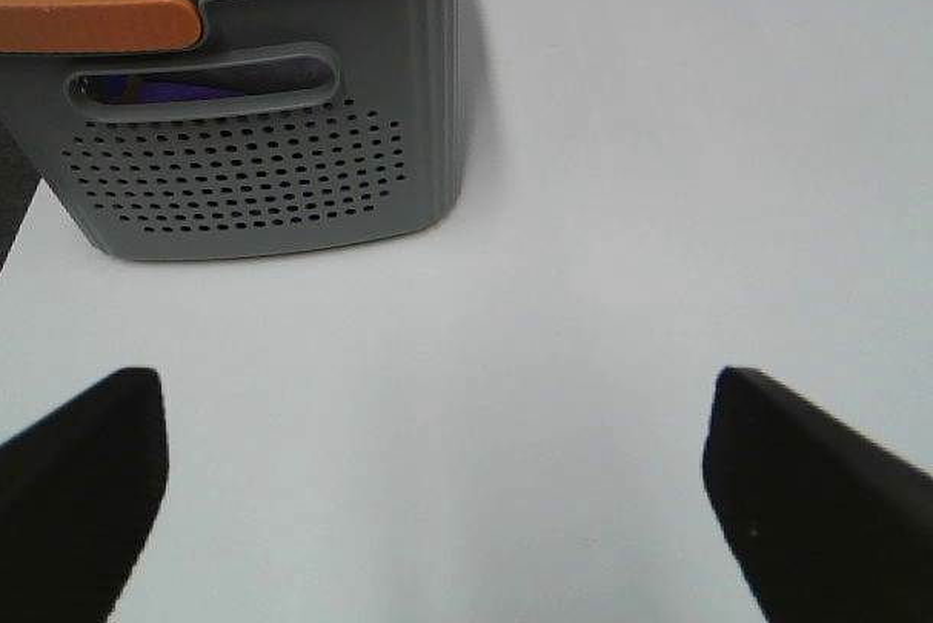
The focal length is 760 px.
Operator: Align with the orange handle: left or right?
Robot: Left
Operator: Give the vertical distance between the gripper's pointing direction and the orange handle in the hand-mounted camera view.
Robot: Up: 3.9 centimeters
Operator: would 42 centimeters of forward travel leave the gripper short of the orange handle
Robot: No
